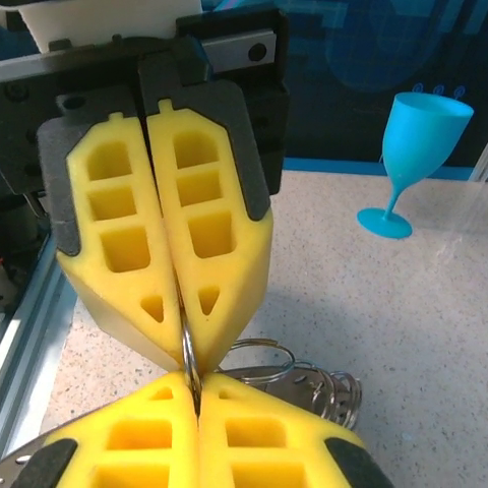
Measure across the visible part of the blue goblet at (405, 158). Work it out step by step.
Actual size ~ 18.3 cm
Endpoints: (369, 230), (438, 96)
Size in the image = sqrt((438 - 369)**2 + (230 - 96)**2) = 151 px
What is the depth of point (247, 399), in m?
0.077
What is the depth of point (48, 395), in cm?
31.7
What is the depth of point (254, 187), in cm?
9.6
